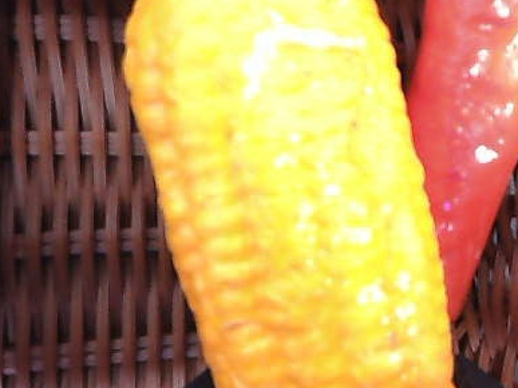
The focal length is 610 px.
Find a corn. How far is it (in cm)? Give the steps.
Location: (307, 254)
Edge pixels: (179, 278), (431, 216)
Apparent size = √((431 − 179)² + (278 − 216)²) = 260 px
Physical size ≈ 4.0 cm
Depth = focal length × physical size ÷ apparent size = 610 × 4.0 ÷ 260 = 9.4 cm
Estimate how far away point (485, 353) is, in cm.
15.2
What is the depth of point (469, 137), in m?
0.127
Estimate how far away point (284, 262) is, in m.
0.086
